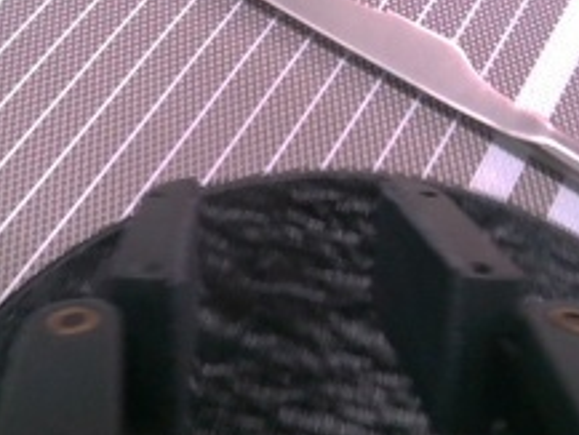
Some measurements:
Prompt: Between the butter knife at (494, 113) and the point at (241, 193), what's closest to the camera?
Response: the point at (241, 193)

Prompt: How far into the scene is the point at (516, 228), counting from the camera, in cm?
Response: 14.1 centimetres

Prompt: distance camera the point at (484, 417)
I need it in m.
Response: 0.078 metres

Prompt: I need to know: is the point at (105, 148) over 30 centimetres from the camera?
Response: no

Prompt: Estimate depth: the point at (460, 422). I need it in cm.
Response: 7.8 centimetres

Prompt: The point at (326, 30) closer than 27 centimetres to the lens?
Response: yes

